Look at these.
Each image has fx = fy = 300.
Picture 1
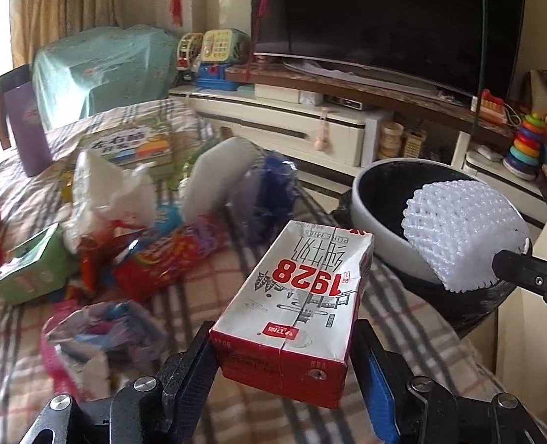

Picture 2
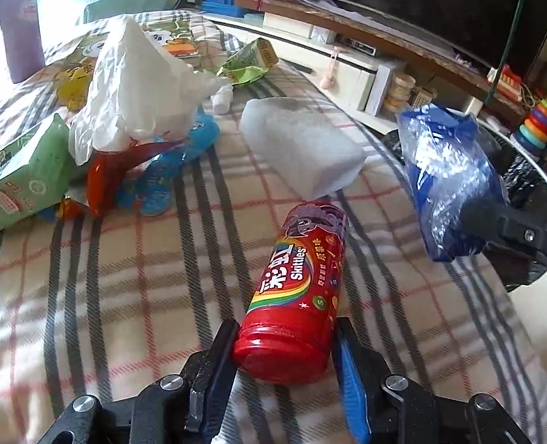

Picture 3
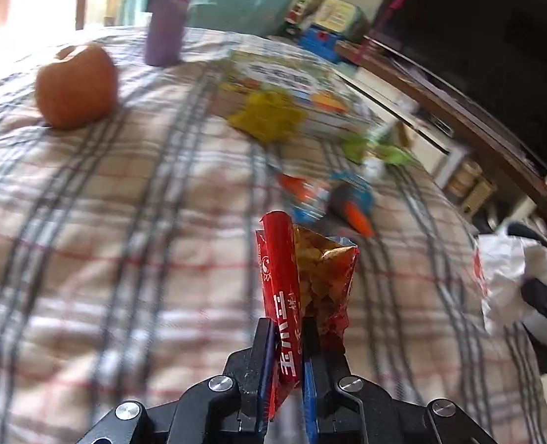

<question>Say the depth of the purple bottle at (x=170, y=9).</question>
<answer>Depth: 13.0in.</answer>
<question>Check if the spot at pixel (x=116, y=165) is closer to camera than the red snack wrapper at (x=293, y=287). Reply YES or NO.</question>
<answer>NO</answer>
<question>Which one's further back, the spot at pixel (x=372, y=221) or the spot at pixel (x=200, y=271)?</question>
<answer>I'd go with the spot at pixel (x=372, y=221).</answer>
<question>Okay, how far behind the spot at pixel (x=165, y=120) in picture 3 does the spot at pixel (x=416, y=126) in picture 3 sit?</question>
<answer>I'd say 32.5in.</answer>
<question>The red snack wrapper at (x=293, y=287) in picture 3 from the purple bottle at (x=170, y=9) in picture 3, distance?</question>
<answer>That's roughly 16.8in.</answer>
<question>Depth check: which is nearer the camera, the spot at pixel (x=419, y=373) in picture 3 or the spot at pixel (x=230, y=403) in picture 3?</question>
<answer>The spot at pixel (x=230, y=403) in picture 3, it seems.</answer>
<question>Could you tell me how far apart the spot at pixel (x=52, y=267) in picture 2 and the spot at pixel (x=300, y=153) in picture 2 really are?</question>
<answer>I get 6.1in.</answer>
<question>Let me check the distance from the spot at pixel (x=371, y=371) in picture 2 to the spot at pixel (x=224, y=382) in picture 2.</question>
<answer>I get 1.8in.</answer>
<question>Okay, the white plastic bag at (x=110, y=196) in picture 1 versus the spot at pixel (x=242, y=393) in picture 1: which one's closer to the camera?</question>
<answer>The spot at pixel (x=242, y=393) in picture 1, by the look of it.</answer>
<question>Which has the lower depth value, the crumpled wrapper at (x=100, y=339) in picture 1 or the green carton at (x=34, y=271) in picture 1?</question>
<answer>The closer one is the crumpled wrapper.</answer>
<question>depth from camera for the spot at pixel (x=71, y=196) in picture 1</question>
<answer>The camera is 11.0in from the spot at pixel (x=71, y=196) in picture 1.</answer>
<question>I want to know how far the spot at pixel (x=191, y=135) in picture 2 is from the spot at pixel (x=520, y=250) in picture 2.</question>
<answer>Just about 8.1in.</answer>
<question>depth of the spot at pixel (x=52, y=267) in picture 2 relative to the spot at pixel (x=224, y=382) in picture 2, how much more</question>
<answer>About 1.9in.</answer>
